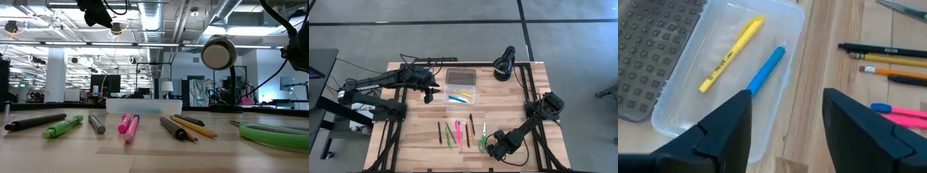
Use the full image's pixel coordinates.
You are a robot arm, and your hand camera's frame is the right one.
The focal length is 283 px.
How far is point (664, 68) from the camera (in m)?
0.376
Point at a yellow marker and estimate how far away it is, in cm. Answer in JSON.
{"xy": [731, 54], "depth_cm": 38.0}
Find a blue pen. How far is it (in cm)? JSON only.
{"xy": [766, 71], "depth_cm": 36.9}
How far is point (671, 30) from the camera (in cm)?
40.2
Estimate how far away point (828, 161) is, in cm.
33.8
